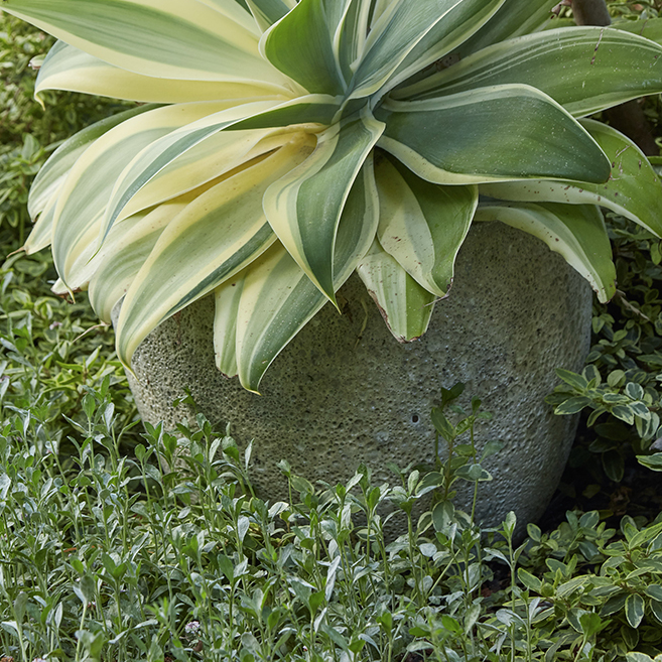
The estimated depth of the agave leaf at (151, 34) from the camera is one hundred sixty-six centimetres.
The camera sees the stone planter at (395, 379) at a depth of one hundred fifty-nine centimetres.
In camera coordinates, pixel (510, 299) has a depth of one hundred sixty-two centimetres.
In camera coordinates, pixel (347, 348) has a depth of one hundred fifty-nine centimetres.
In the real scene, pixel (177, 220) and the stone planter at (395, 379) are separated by twenty-seven centimetres, point to point.
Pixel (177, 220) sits one hundred sixty-two centimetres from the camera.
